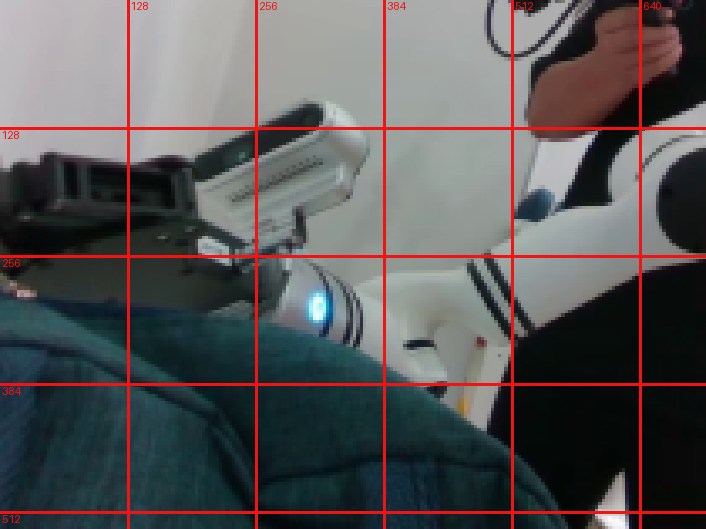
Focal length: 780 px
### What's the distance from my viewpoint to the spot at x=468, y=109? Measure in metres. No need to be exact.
1.4

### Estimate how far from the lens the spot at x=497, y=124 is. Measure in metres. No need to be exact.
1.5

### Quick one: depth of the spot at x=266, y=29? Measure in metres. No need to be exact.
1.4

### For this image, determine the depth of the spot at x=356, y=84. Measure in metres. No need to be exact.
1.4

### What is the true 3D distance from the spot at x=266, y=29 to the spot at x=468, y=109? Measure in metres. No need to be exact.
0.4

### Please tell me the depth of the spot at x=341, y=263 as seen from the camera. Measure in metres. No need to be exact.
1.5

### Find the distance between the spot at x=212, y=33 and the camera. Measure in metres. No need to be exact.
1.3

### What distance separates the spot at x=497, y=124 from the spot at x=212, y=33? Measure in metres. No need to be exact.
0.5

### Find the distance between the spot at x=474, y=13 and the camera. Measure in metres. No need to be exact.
1.4

